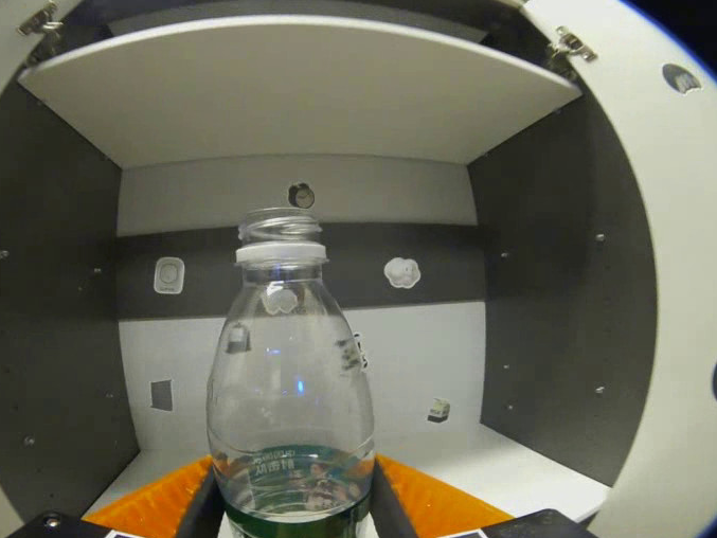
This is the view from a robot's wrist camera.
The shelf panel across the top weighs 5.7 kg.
> Which lies at the greater depth: the spot at pixel (321,388) or the spot at pixel (535,97)? Reply in plain English.
The spot at pixel (535,97) sits farther back.
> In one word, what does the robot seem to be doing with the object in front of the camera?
Holding
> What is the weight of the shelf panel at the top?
5.7 kg
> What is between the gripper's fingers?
A clear plastic bottle
> Any idea how far the spot at pixel (451,320) is from the bottle at pixel (291,422)? Reply in plain English.
I'd say 0.386 meters.
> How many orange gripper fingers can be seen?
Two
> Please tell me the depth of the spot at pixel (387,294) as seen from the camera. Reply in plain English.
0.427 meters.
> Estimate how far from the lens the bottle at pixel (291,422) is. Reply in plain English.
Around 0.093 meters.
